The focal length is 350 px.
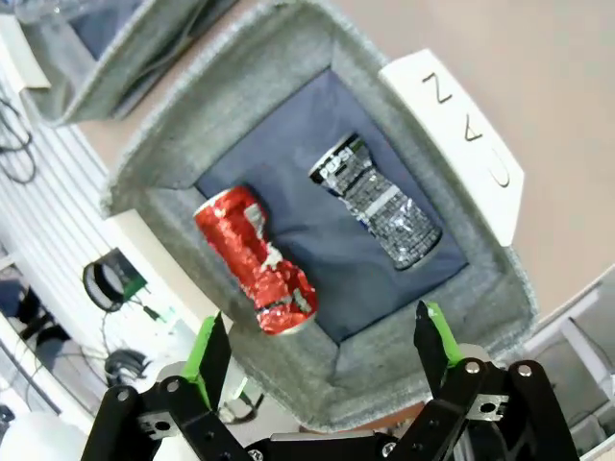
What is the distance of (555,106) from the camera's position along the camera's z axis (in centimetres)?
18.6

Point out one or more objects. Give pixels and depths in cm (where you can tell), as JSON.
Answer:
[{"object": "grey CAN basket", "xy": [384, 356]}, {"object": "red can", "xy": [257, 260], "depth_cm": 26.7}]

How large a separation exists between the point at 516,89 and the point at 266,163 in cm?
19.9

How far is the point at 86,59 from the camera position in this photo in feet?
0.935

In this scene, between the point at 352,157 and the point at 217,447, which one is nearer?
the point at 217,447

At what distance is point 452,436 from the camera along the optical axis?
0.231ft

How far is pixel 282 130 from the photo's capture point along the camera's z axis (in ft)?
0.850

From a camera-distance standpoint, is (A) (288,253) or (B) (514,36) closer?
(B) (514,36)

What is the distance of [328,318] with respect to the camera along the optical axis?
30.9 cm

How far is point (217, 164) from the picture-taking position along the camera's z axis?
28.8 centimetres

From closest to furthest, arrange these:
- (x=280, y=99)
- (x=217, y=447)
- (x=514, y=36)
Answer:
(x=217, y=447) < (x=514, y=36) < (x=280, y=99)

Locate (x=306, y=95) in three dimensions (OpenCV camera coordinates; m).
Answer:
(0.004, -0.106, 0.244)

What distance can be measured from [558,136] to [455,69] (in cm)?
8.8

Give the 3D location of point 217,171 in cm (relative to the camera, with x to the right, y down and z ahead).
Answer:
(-7.0, -5.8, 28.9)

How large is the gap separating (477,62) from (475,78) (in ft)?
0.038

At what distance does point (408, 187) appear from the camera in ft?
0.824

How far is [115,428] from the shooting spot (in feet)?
0.252

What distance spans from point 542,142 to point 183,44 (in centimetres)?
29.4
